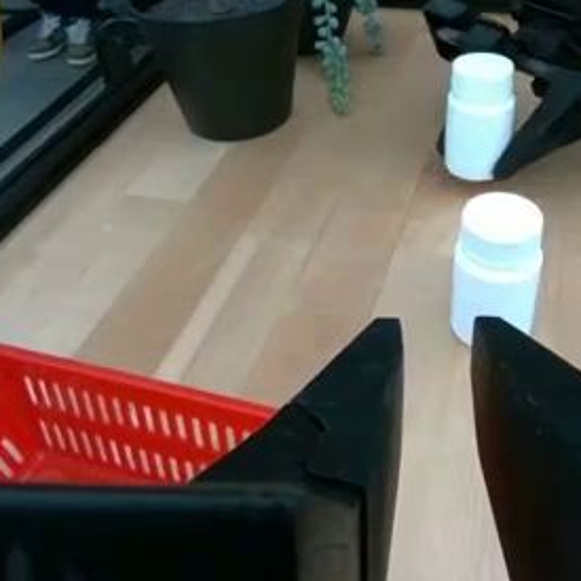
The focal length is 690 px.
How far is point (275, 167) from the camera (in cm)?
46.1
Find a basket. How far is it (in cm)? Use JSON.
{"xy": [36, 417], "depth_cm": 28.1}
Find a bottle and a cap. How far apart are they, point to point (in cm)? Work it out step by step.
Bottle: at (497, 258), depth: about 29.3 cm
Cap: at (482, 68), depth: about 39.6 cm
Difference in the image plane: about 10.7 cm
Depth difference = 39.6 - 29.3 = 10.3 cm
Straight-line distance = sqrt(difference in the image plane^2 + depth difference^2) = sqrt(10.7^2 + 10.3^2) = 14.9 cm
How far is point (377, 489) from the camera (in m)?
0.07
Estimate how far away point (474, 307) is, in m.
0.31
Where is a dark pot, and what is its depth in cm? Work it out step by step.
Pixel: (225, 53)
Edge pixels: (158, 61), (297, 42)
Size in pixels = sqrt((297 - 158)^2 + (61 - 42)^2) = 140 px
Actual size: about 9.2 cm
Depth = focal length * actual size / size in pixels = 690 * 9.2 / 140 = 45.3 cm
